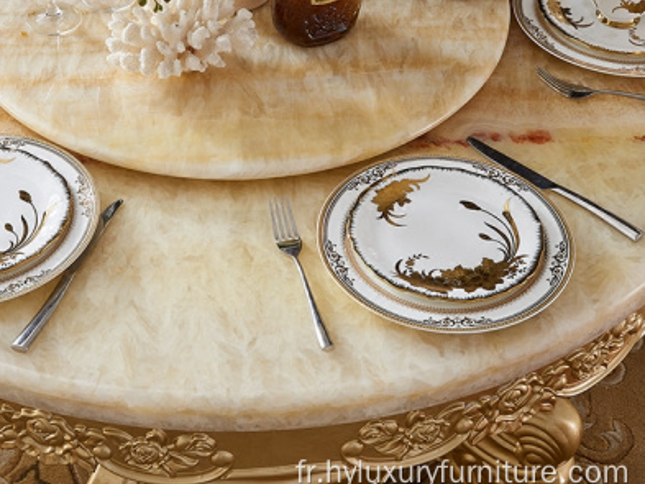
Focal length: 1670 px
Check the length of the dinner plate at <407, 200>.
roughly 0.9 ft

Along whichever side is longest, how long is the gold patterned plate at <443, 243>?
roughly 0.9 ft

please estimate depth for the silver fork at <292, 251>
roughly 5.7 ft

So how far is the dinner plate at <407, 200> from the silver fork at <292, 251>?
roughly 0.5 ft

